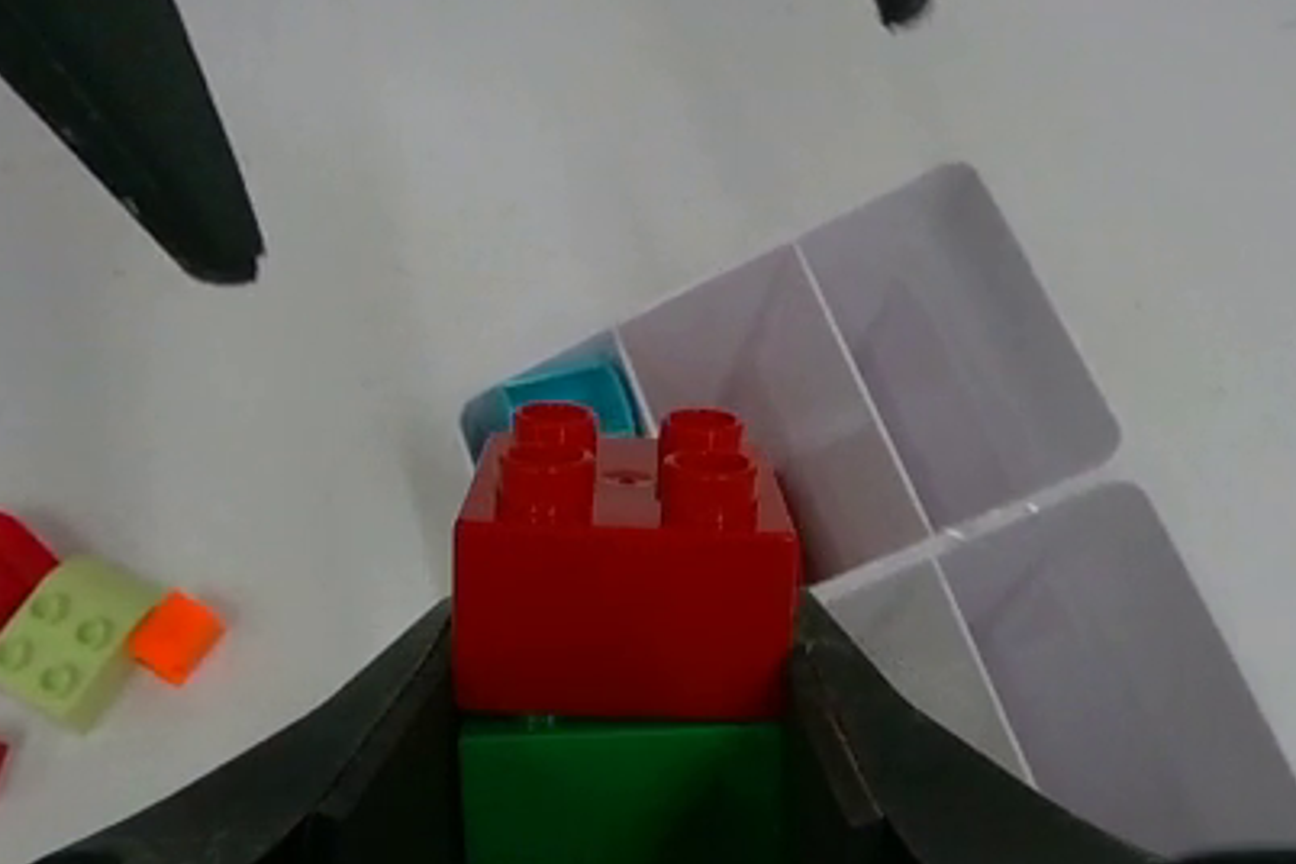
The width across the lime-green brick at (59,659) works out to 0.035 metres.
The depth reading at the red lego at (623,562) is 0.120 metres.
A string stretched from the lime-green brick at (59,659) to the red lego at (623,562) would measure 0.307 metres.
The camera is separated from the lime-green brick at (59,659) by 0.368 metres.
